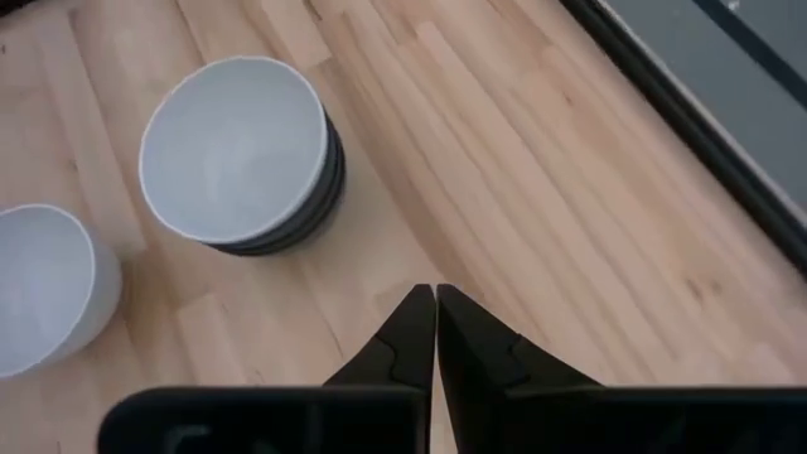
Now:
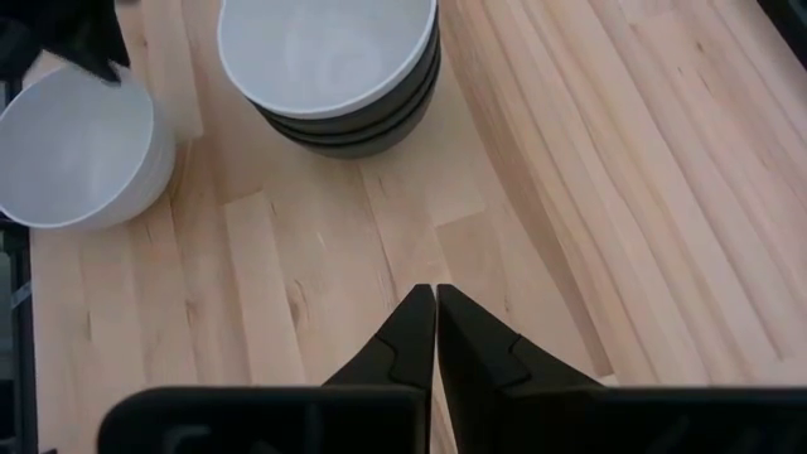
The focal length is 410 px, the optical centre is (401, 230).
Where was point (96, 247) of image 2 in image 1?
[56, 376]
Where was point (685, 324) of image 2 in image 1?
[594, 345]
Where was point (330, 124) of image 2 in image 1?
[255, 242]
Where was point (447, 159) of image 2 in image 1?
[371, 234]
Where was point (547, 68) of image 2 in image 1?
[446, 137]
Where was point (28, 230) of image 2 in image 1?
out of view
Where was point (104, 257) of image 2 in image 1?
[65, 384]
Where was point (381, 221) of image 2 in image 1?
[322, 301]
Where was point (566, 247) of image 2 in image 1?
[486, 296]
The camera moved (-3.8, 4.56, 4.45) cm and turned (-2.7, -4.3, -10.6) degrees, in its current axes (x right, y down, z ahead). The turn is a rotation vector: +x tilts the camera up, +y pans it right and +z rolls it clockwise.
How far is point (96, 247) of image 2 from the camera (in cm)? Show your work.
Match in image 1: (56, 376)
Lens distortion: small
With the camera's turn undone = (56, 376) rotated by (2.7, 4.3, 10.6) degrees = (92, 289)
Parallax in y = 289 − 247 = 42 px
Pixels from centre = 289 − 230 = 59 px
Depth = (focal length × move down − pixels from centre × move ahead) / parallax = (410 × 4.56 − 59 × 4.45) / 42 = (1869.6 − 262.55) / 42 = 1607.05 / 42 = 38.3 cm
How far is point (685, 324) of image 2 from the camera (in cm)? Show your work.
Match in image 1: (594, 345)
Lens distortion: small
With the camera's turn undone = (594, 345) rotated by (2.7, 4.3, 10.6) degrees = (606, 365)
Parallax in x = 606 − 685 = -79 px
Pixels from centre = 606 − 401 = 205 px
Depth = (focal length × move right − pixels from centre × move ahead) / parallax = (410 × (-3.8) − 205 × 4.45) / (-79) = (-1558 − 912.25) / (-79) = -2470.25 / (-79) = 31.3 cm
